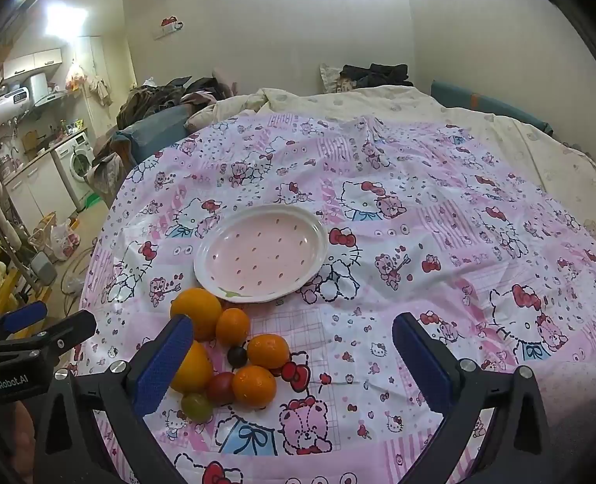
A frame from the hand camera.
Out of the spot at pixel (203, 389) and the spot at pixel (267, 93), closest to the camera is the spot at pixel (203, 389).
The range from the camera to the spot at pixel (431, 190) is 386 millimeters.
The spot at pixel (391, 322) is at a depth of 252 millimeters.
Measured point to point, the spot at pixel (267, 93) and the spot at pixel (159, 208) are 829 millimeters apart.
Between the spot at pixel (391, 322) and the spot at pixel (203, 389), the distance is 217 millimeters.
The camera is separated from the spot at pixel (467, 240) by 306 millimeters.
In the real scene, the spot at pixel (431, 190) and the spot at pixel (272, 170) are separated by 356 millimeters, point to point.
